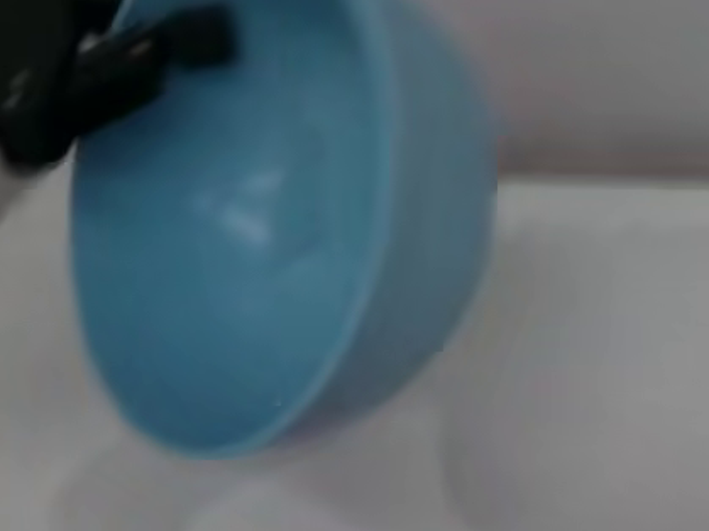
How much distance separates the camera from the spot at pixel (628,457), in centimetres? Roughly is fine.
Answer:
39 centimeters, roughly.
I want the one farther from the camera, the spot at pixel (665,386) or the spot at pixel (175,479).
Answer:
I'd go with the spot at pixel (175,479).
Depth reading at the spot at pixel (542,98), in centimetres? Roughly is fine.
Answer:
Maybe 52 centimeters.
how far away is the spot at pixel (469,4) from the camera in this shot
(Unit: centimetres) Roughly is fine.
Answer:
49 centimeters or so.
